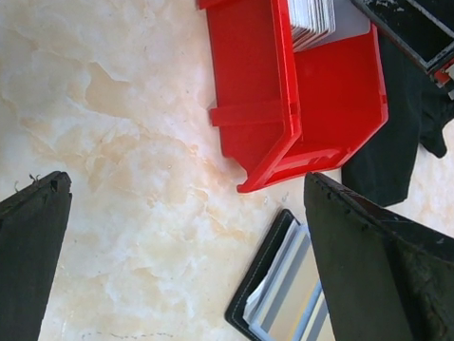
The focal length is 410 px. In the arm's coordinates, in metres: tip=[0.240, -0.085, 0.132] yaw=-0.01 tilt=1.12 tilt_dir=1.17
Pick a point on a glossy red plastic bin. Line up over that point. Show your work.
Glossy red plastic bin: at (276, 105)
Going straight down, the gripper lands at: (58, 173)
Gap right in the image ≈ 0.113 m
Gap up in the image ≈ 0.043 m
Image right, in the arm's axes = (cos(yaw), sin(yaw)) = (cos(-0.01), sin(-0.01)) = (1.000, -0.010)
Image up, in the arm's axes = (-sin(yaw), cos(yaw)) = (0.010, 1.000)
Move = gap right * image right + gap up * image up = 0.113 * (1.000, -0.010) + 0.043 * (0.010, 1.000) = (0.113, 0.042) m
Target = tip + move = (0.240, -0.085) + (0.113, 0.042) = (0.353, -0.043) m
Distance to move = sqrt(0.113^2 + 0.042^2) = 0.121 m
Lined up before the move (within 0.02 m)? 0.121 >= 0.02, so no
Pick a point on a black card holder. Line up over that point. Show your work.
Black card holder: at (274, 238)
Going straight down, the gripper lands at: (58, 173)
Gap right in the image ≈ 0.182 m
Gap up in the image ≈ -0.053 m
Image right, in the arm's axes = (cos(yaw), sin(yaw)) = (cos(-0.01), sin(-0.01)) = (1.000, -0.010)
Image up, in the arm's axes = (-sin(yaw), cos(yaw)) = (0.010, 1.000)
Move = gap right * image right + gap up * image up = 0.182 * (1.000, -0.010) + (-0.053) * (0.010, 1.000) = (0.181, -0.055) m
Target = tip + move = (0.240, -0.085) + (0.181, -0.055) = (0.421, -0.140) m
Distance to move = sqrt(0.181^2 + (-0.055)^2) = 0.189 m
Lined up before the move (within 0.02 m)? 0.189 >= 0.02, so no
